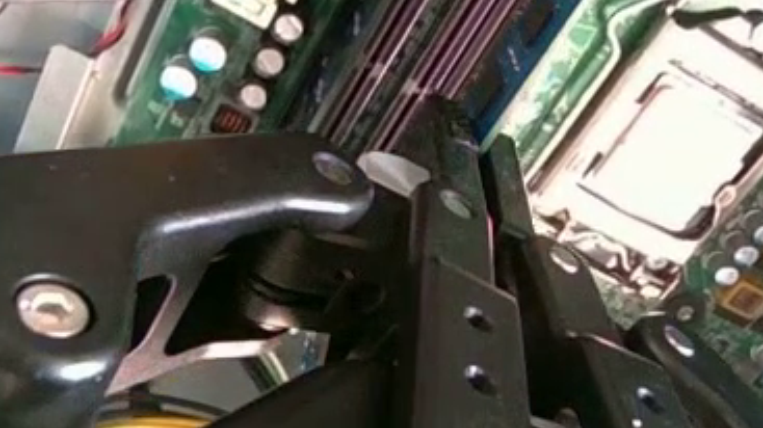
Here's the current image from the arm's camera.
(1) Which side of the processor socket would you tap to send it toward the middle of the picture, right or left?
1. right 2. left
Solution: 1. right
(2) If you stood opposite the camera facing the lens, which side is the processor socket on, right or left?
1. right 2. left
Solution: 2. left
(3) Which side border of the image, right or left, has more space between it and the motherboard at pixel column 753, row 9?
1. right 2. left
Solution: 2. left
